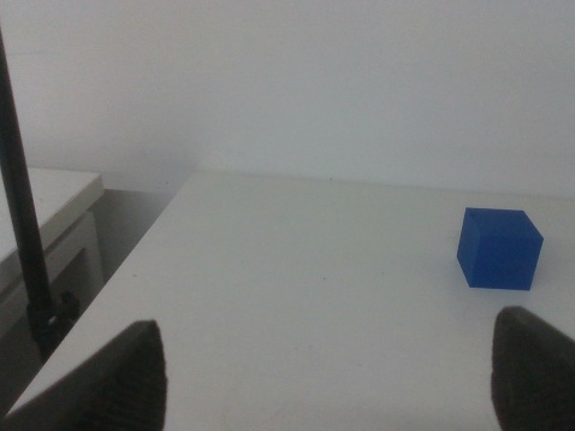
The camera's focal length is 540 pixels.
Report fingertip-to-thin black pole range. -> 41.0 centimetres.
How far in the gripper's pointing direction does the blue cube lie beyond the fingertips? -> 30.6 centimetres.
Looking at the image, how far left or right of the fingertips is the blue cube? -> 14.5 centimetres right.
